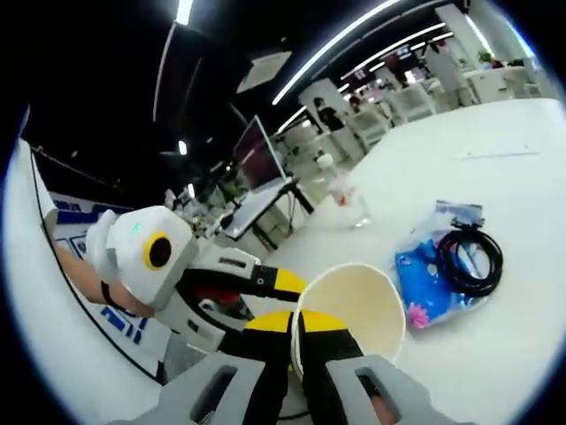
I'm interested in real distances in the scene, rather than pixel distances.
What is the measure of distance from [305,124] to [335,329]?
16.634 ft

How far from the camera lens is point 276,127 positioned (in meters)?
4.700

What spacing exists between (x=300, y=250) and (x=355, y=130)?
297.9cm

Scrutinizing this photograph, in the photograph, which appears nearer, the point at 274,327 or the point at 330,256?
the point at 274,327

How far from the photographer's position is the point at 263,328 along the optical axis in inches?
3.04

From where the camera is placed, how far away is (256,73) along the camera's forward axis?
2.318 metres

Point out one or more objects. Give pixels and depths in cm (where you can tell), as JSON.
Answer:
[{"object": "cup", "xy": [349, 305], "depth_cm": 12.1}, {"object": "plastic bottle", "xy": [340, 189], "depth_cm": 38.1}, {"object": "black cable coil", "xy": [469, 261]}, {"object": "blue flowered packet", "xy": [429, 283], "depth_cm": 17.8}]

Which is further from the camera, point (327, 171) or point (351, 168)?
point (351, 168)

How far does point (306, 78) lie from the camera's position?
3758 mm

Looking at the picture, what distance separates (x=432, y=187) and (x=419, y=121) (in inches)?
27.86

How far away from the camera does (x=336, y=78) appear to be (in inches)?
139.86

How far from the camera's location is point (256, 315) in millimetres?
394

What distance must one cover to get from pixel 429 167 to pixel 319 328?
522 millimetres

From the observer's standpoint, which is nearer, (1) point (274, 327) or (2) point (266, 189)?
(1) point (274, 327)

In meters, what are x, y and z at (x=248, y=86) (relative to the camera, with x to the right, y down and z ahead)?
(-0.757, -2.346, 2.581)

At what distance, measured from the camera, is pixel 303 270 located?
0.429 meters

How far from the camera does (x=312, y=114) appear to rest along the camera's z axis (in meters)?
4.275

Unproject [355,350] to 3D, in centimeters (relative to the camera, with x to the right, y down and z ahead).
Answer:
(2.7, 5.3, 6.1)
